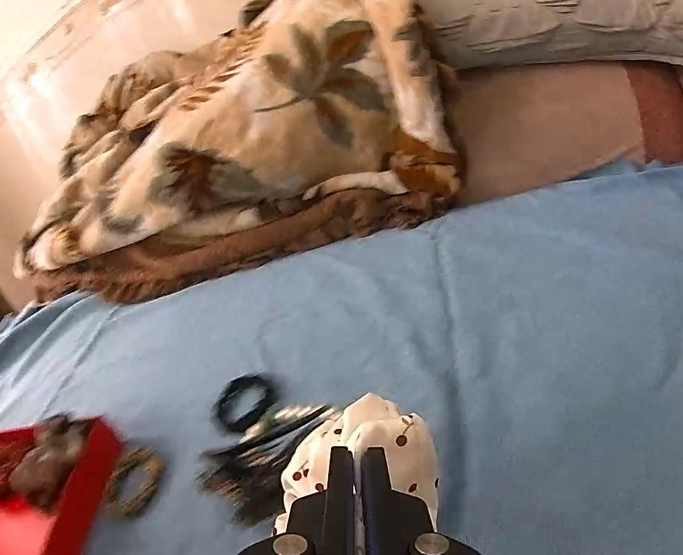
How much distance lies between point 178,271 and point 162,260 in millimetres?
29

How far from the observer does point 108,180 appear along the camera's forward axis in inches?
22.09

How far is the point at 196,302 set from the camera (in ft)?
1.681

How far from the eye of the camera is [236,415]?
31.7cm

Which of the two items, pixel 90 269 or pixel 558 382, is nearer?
pixel 558 382

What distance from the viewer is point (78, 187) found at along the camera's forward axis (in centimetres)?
60.3

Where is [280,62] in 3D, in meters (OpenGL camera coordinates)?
(-0.067, 0.239, -0.429)

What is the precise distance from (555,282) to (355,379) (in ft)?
0.583

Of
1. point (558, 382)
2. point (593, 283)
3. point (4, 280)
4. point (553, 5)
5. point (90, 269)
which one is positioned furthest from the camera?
point (4, 280)

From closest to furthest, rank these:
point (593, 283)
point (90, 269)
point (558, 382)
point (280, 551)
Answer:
point (280, 551)
point (558, 382)
point (593, 283)
point (90, 269)

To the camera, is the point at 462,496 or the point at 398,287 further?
the point at 398,287

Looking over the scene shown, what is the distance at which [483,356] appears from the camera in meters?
0.280

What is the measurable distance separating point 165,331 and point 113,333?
118mm

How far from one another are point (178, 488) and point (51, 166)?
999 millimetres

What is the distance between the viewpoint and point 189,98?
0.499 m

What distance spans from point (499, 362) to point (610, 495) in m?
0.120

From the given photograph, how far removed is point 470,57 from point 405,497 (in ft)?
1.506

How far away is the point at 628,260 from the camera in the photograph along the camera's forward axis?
0.994ft

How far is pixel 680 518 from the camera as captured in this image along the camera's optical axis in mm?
135

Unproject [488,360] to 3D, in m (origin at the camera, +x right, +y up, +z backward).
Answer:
(0.100, -0.055, -0.276)

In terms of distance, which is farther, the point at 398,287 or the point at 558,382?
the point at 398,287

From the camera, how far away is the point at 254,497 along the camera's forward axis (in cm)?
21.9

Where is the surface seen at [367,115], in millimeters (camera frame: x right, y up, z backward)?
(28, 181, -454)
